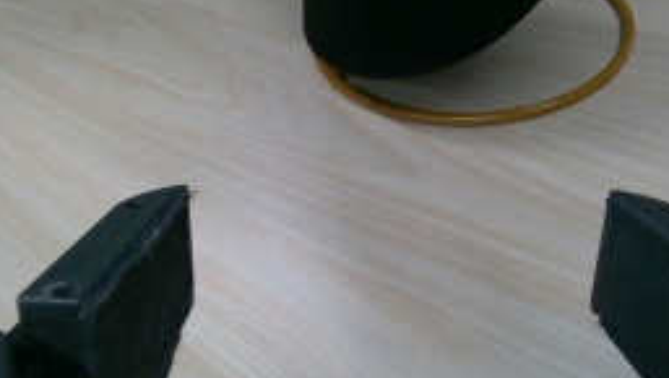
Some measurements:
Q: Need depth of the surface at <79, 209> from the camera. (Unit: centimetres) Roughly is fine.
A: 24 cm
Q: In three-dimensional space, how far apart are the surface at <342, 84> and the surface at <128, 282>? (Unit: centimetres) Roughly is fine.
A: 20 cm
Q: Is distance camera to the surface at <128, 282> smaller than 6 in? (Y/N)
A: Y
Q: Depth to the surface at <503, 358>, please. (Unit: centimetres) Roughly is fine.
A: 17 cm
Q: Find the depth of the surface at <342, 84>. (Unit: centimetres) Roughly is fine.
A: 26 cm
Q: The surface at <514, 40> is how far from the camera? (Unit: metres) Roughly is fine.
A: 0.27 m
